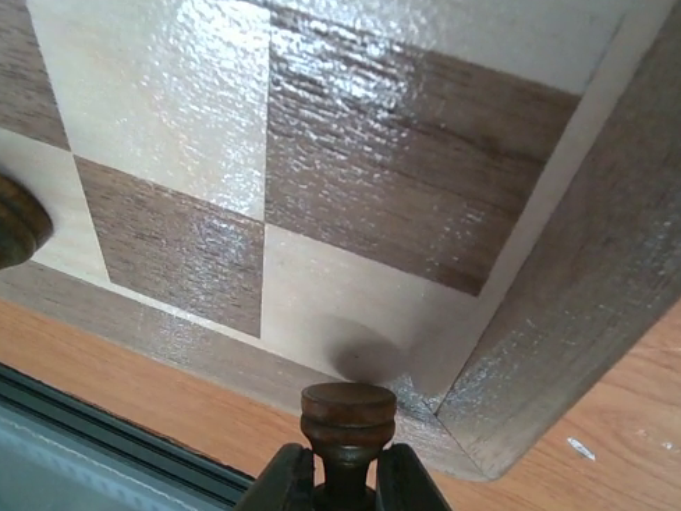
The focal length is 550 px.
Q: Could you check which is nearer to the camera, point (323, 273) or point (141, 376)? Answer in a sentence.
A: Point (323, 273) sits closer.
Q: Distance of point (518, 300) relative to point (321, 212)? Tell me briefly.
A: Just about 28 mm.
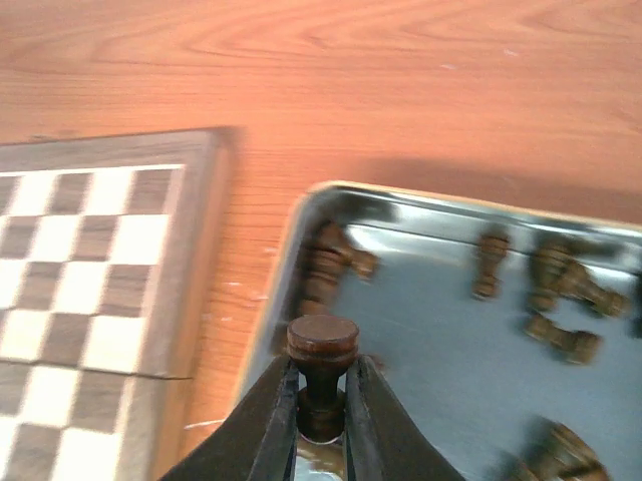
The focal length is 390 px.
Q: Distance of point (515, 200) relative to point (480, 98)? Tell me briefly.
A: Just about 67 mm.
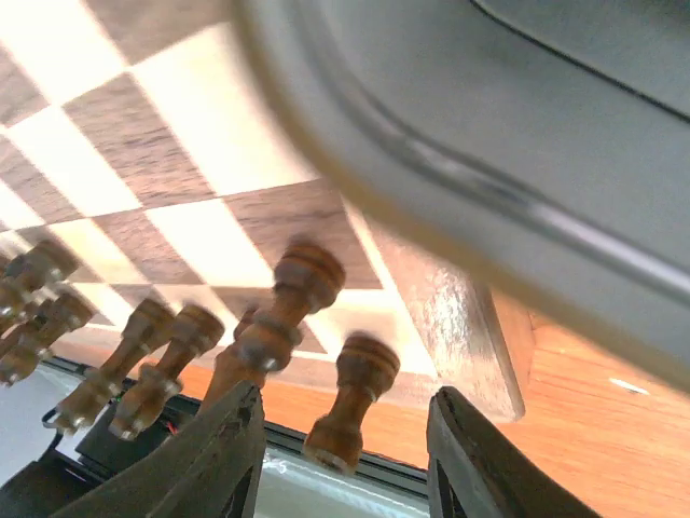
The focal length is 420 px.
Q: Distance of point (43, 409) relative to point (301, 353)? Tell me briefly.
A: Just about 666 mm.
